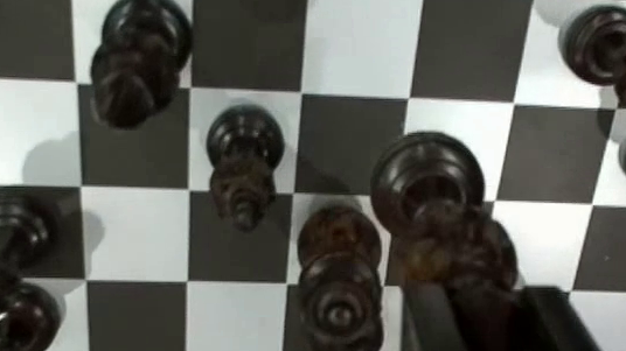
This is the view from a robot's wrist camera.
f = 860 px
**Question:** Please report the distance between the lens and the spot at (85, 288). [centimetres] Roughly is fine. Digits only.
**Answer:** 34

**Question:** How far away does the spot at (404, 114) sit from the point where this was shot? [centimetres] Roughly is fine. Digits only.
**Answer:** 32

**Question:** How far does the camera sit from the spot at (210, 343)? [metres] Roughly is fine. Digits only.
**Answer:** 0.35

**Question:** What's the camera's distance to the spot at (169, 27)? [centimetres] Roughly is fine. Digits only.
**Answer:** 29

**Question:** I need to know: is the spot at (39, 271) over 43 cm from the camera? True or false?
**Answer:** False

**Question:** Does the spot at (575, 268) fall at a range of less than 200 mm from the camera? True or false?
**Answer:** False

